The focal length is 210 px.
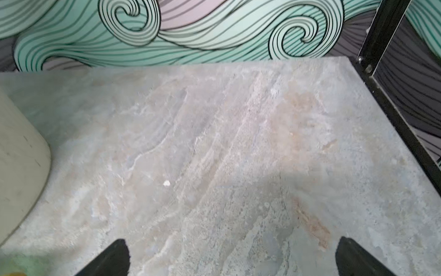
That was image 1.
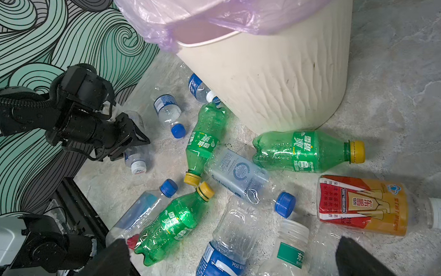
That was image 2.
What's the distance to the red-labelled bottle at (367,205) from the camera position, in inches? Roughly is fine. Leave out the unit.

9

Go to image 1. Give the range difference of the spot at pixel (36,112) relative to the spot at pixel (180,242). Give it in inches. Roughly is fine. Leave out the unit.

6

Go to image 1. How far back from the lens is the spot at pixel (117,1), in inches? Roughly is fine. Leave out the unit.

15

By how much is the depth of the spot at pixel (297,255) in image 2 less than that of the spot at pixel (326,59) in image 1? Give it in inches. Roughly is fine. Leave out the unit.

5

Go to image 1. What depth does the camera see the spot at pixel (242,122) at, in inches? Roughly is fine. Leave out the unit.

12

